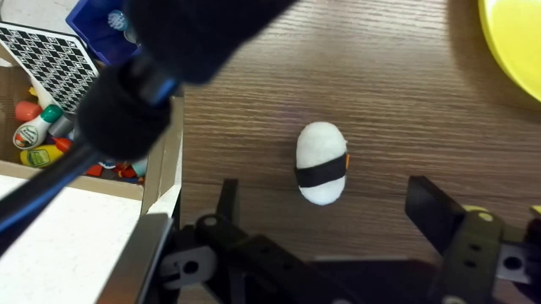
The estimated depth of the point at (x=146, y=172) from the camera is 25.8 in.
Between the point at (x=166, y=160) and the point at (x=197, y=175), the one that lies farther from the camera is the point at (x=166, y=160).
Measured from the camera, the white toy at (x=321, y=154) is 7.7 in away.
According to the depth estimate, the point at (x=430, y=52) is 8.4 in from the camera.
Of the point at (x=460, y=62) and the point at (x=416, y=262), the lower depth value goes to the point at (x=416, y=262).
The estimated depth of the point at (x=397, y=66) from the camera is 8.5 in.
